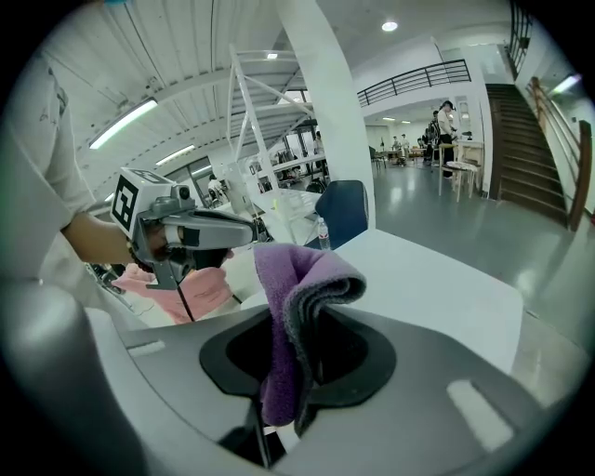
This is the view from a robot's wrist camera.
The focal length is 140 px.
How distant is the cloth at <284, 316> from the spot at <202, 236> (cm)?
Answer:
Approx. 12.3 centimetres.
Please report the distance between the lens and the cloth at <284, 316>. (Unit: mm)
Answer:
Approx. 81 millimetres.
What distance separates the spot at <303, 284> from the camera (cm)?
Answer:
Approx. 8.5 centimetres.
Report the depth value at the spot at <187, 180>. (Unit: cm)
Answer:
Approx. 423.5 centimetres.
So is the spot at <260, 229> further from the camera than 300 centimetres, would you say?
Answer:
No.
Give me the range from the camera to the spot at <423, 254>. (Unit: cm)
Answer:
Approx. 37.7 centimetres.
